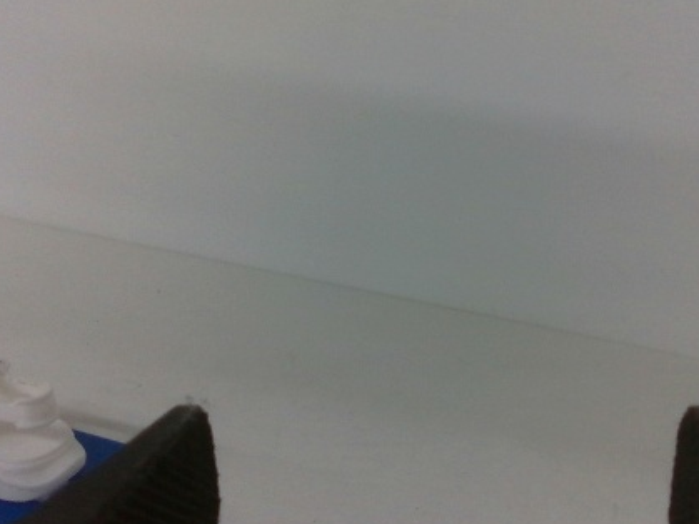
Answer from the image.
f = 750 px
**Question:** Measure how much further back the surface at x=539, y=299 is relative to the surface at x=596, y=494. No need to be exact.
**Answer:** ~0.20 m

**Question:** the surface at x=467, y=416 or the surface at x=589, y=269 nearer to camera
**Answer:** the surface at x=467, y=416

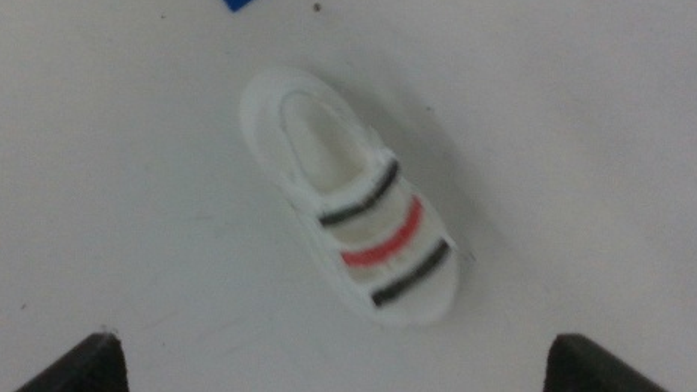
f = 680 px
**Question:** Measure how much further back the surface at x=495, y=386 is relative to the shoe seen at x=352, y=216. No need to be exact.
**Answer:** ~0.06 m

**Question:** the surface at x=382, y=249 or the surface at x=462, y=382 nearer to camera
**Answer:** the surface at x=382, y=249

